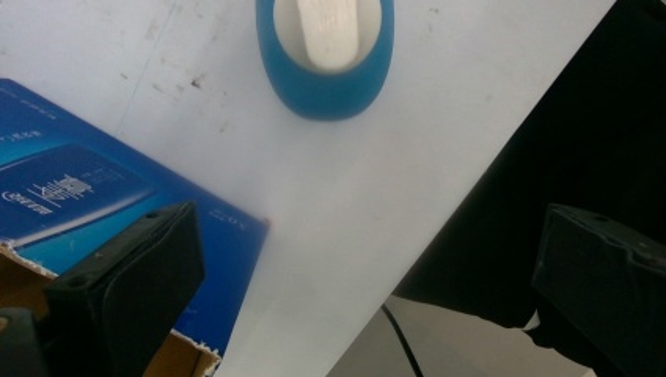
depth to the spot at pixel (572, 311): 8 centimetres
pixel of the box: (95, 195)
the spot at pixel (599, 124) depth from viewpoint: 40 centimetres
